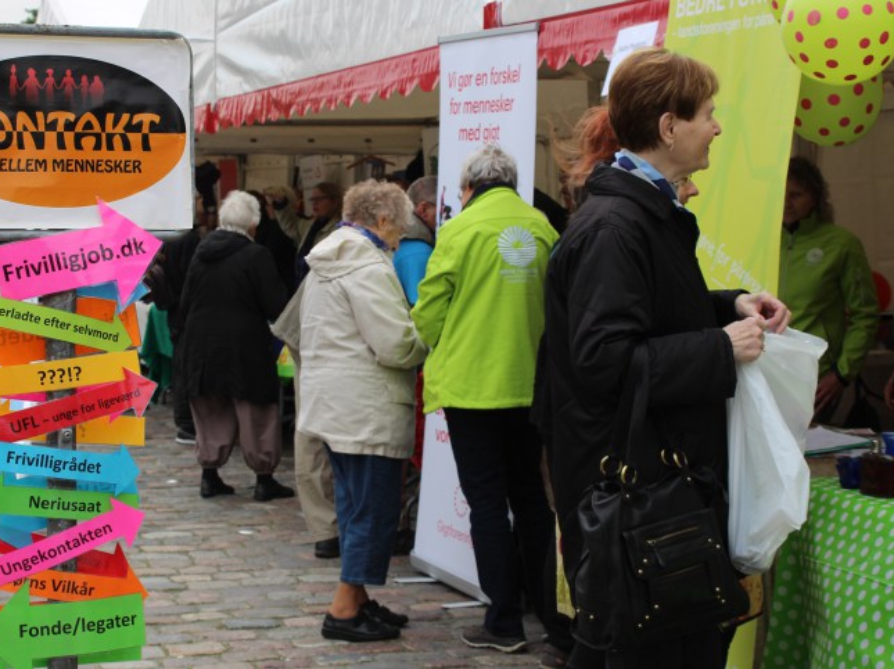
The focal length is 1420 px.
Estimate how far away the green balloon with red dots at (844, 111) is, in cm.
530.5
